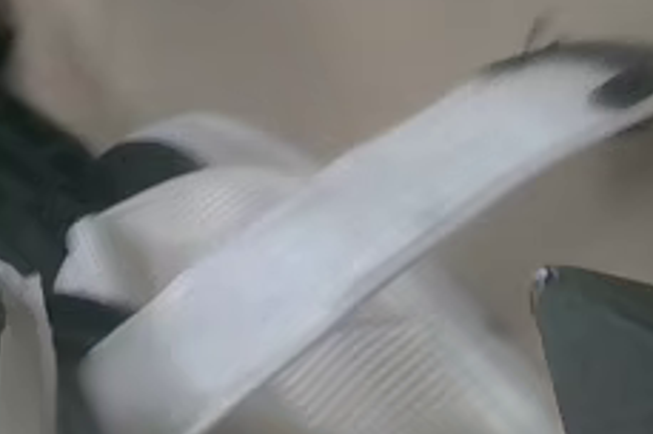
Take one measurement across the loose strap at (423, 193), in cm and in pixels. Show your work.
Actual span ~ 6.8 cm
Edge pixels: (99, 408), (648, 45)
Span in the image = sqrt((648 - 99)**2 + (408 - 45)**2) = 658 px
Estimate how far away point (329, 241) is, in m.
0.104
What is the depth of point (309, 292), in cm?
10.2
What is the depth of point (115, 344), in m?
0.113
